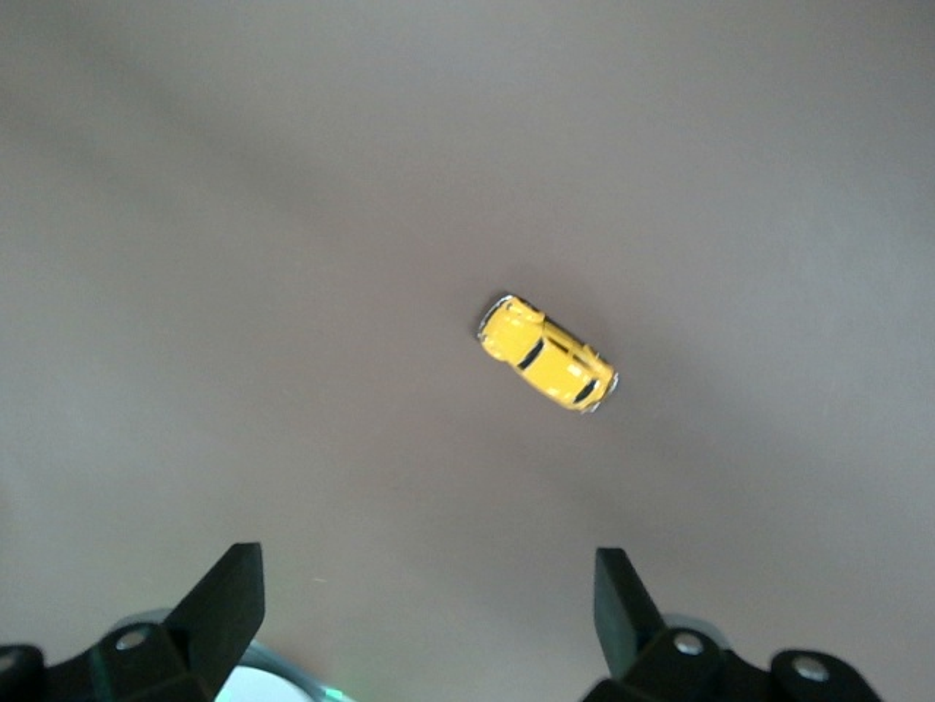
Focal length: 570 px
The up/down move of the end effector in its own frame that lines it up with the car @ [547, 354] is 3 cm up.
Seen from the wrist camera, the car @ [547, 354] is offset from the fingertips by 7 cm to the right.
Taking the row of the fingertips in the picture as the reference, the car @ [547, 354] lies above it.
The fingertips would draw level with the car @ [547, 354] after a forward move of 25 cm.
